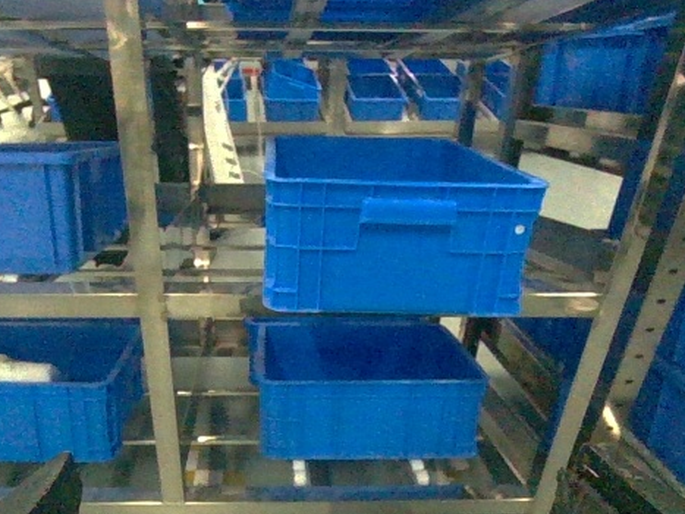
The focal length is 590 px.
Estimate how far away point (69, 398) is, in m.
1.05
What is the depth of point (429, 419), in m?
1.11
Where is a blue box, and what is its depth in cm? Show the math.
Pixel: (385, 223)
Edge pixels: (267, 222), (531, 228)
Size in the image = sqrt((531 - 267)**2 + (228 - 222)**2) = 264 px
Real size ~ 30.6 cm
Depth = focal length * real size / size in the image = 590 * 30.6 / 264 = 68.4 cm
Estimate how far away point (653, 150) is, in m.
0.74
